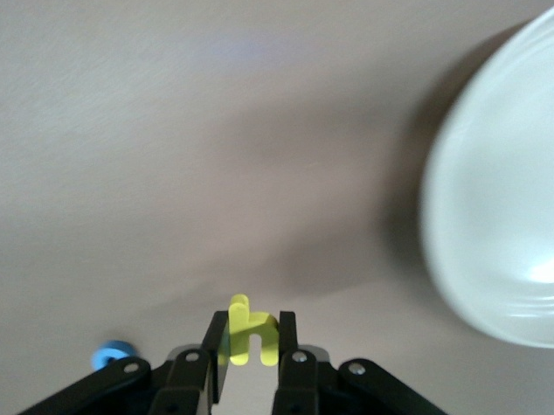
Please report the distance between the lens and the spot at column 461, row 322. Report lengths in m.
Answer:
0.222 metres.
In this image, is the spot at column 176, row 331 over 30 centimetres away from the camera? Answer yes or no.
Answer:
No.
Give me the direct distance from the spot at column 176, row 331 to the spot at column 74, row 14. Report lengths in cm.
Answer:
18.6 centimetres.
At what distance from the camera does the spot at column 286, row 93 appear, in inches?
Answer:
6.9 inches.
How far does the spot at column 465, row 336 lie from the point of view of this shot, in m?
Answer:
0.225 metres.
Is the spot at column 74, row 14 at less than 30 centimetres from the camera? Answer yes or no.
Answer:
Yes.
